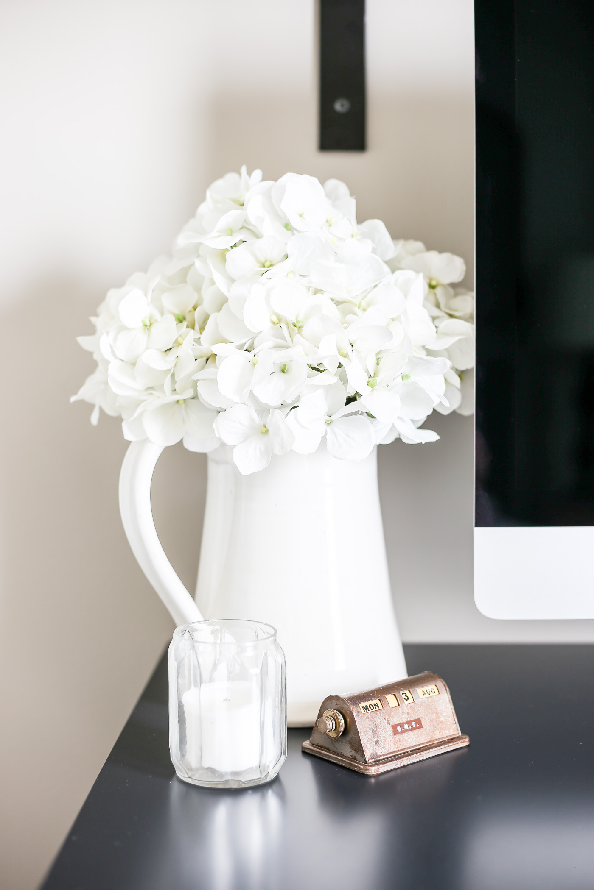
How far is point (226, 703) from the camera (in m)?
1.181
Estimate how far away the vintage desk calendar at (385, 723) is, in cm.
120.5
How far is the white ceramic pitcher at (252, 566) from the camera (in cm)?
125.1
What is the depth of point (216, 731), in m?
1.174
